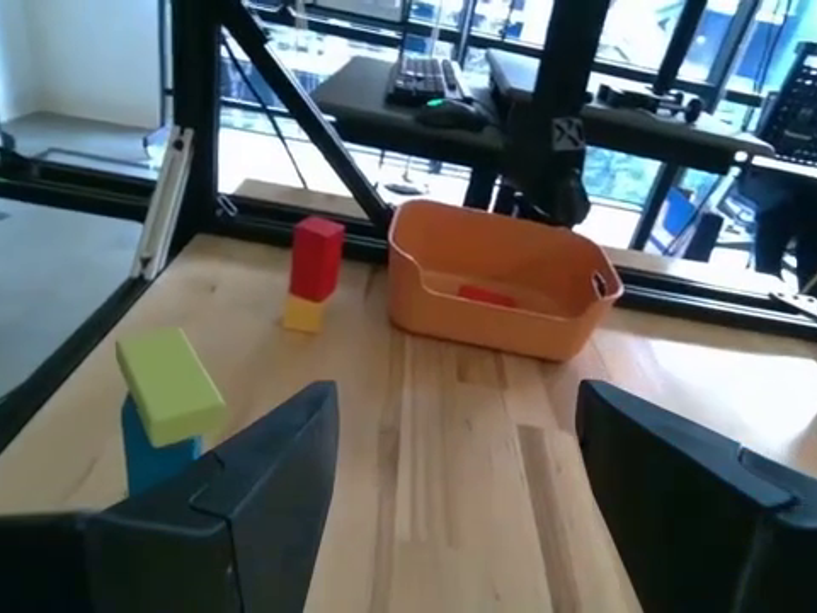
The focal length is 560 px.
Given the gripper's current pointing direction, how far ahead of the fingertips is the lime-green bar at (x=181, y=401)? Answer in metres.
0.10
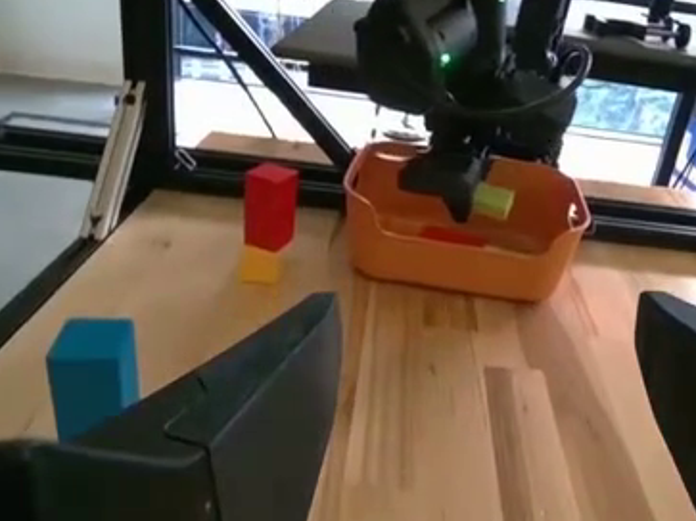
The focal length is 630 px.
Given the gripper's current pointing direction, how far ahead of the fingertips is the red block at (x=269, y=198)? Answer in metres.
0.35
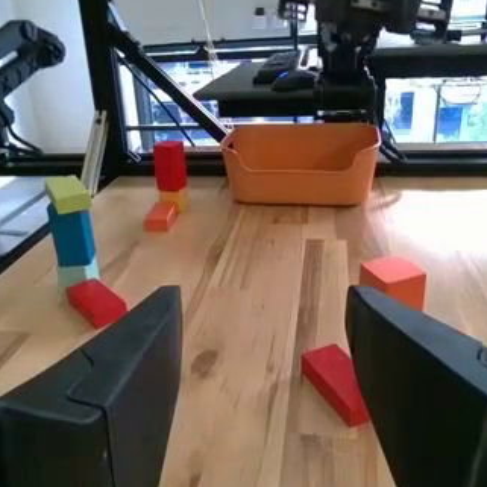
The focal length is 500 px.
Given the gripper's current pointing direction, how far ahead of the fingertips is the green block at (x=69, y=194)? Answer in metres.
0.30
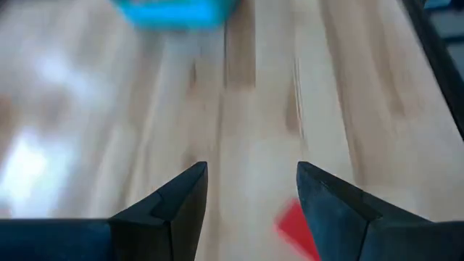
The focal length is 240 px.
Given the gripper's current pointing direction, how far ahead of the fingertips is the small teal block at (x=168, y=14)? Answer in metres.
0.27
